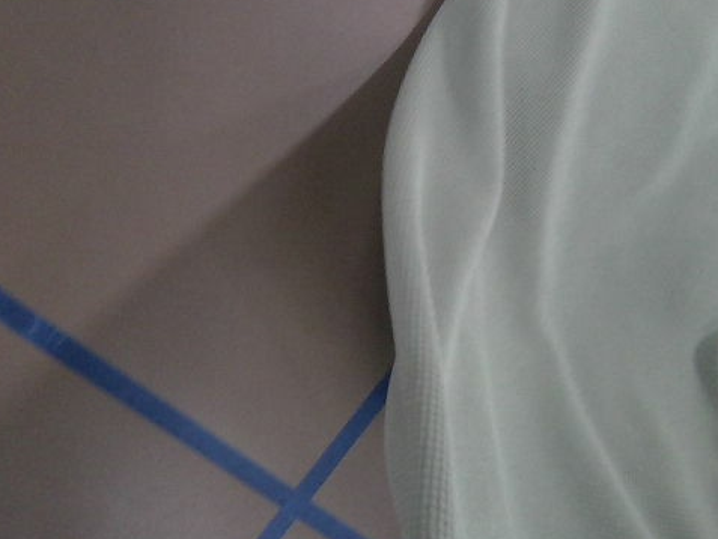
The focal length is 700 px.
**Question:** Given point 92,338 and point 685,50, return the one closer to the camera. Answer in a sentence.
**Answer:** In the comparison between point 92,338 and point 685,50, the closer to the camera is point 92,338.

**Question:** Please tell me the depth of point 658,133 as seen from the camera. [inches] Roughly is fine. Answer in a sentence.
**Answer:** The distance between the lens and point 658,133 is 14 in.

**Question:** Quick sanity check: point 259,387 more than 20 in out from the camera? (Y/N)
**Answer:** N

**Question:** How far is point 300,360 from me, looking through this camera in inches? Roughly is fine. Answer in a sentence.
**Answer:** Relative to the camera, point 300,360 sits at a depth of 12 in.

